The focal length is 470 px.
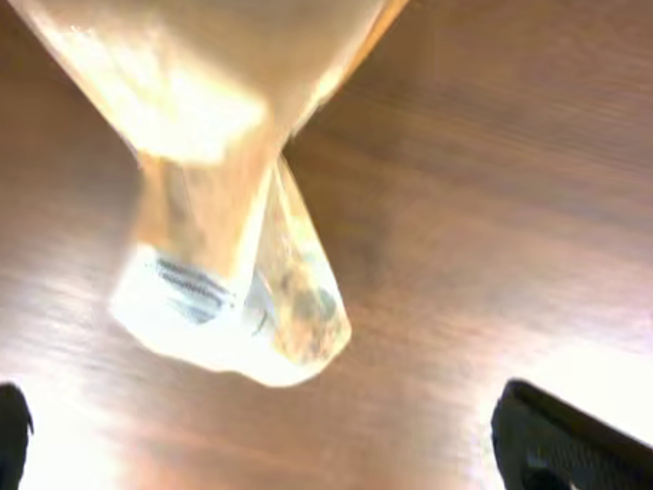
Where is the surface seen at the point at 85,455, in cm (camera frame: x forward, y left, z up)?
(27.4, 15.1, -13.2)

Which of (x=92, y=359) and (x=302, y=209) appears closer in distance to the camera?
(x=302, y=209)

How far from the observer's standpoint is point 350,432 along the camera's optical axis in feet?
0.838

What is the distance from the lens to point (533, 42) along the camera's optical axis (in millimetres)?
180

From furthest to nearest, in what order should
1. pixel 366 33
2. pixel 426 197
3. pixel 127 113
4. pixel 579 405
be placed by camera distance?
pixel 579 405 > pixel 426 197 > pixel 366 33 > pixel 127 113

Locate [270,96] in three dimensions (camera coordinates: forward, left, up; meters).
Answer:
(0.133, 0.016, 0.043)

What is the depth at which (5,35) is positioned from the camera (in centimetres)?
18.4

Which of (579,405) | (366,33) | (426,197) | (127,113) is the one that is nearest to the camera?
(127,113)

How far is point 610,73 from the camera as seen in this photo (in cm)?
18.4

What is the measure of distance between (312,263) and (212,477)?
6.55 inches

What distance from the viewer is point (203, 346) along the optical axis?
16.5 centimetres

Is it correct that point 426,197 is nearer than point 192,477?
Yes

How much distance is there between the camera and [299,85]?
0.135m

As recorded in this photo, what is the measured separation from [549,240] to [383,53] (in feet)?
0.350

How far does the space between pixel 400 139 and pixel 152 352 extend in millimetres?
167

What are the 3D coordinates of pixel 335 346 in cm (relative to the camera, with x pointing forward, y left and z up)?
(21.1, -0.3, -4.6)

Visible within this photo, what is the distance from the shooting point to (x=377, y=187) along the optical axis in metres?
0.203

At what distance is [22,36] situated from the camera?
7.27 inches

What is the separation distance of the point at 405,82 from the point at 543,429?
0.459 ft

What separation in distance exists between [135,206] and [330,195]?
0.302 ft

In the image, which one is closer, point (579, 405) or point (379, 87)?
point (379, 87)

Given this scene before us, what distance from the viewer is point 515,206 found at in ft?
0.672

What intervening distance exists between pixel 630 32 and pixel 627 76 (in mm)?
15
